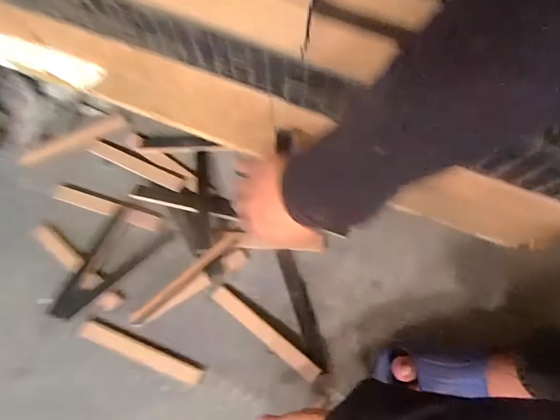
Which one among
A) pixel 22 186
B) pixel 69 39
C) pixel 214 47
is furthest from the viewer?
pixel 22 186

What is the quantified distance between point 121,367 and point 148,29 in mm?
427

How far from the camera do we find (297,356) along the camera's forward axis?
0.491 meters

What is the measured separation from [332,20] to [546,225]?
334 millimetres

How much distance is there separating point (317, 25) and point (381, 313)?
0.402 m

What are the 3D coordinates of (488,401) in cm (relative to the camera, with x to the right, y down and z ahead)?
(16.1, 14.8, 28.2)

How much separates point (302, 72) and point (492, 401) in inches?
12.24

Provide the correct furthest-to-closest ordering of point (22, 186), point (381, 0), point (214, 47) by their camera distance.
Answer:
point (22, 186) > point (214, 47) > point (381, 0)

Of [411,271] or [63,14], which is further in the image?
[411,271]

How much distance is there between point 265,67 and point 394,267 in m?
0.347

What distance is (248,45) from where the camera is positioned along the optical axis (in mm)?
336

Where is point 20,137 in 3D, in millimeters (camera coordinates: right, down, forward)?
(-409, -114, 578)

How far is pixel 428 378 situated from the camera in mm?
431

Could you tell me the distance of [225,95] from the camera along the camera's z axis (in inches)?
17.36

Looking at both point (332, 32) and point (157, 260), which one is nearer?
point (332, 32)

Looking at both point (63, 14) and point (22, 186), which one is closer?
point (63, 14)

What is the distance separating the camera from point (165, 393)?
1.613 feet

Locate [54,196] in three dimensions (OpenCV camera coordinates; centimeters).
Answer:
(-34.5, -2.0, 56.0)

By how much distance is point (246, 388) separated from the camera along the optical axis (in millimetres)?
488

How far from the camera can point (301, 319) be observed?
51.5 cm

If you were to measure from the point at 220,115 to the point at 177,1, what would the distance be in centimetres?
14.9

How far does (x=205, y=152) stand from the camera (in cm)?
58.4

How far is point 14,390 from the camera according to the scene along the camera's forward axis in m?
0.496
